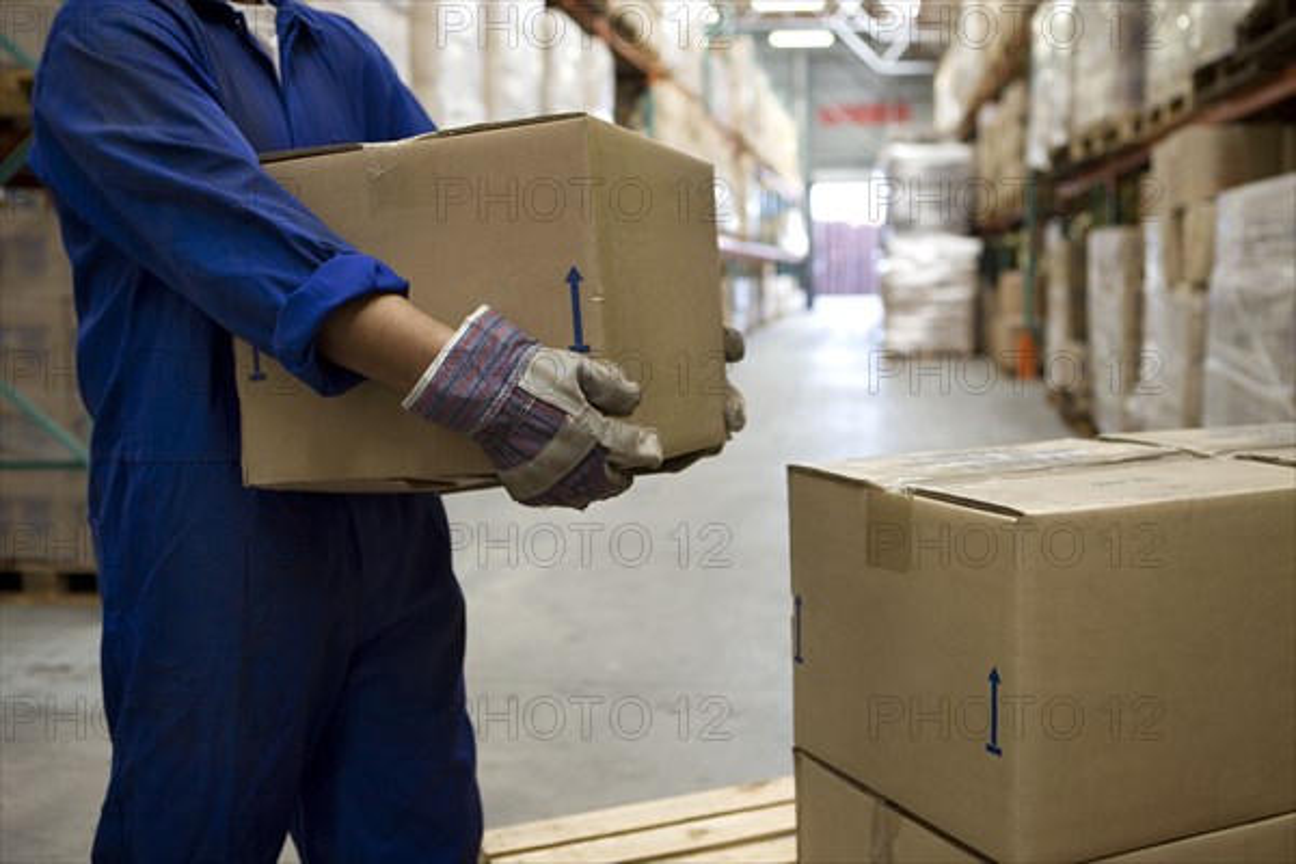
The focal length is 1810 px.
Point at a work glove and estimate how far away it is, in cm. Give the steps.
Position in the image: (536, 413)
Opposite edges: (437, 355), (655, 467)
Apparent span = sqrt((655 - 437)^2 + (467 - 355)^2) = 245 px
Actual span ≈ 23.0 cm
Distance from the camera = focal length * actual span / apparent span = 1810 * 23.0 / 245 = 169.9 cm
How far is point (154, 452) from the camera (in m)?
1.83
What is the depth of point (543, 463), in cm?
170.4
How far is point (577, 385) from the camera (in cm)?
169.8
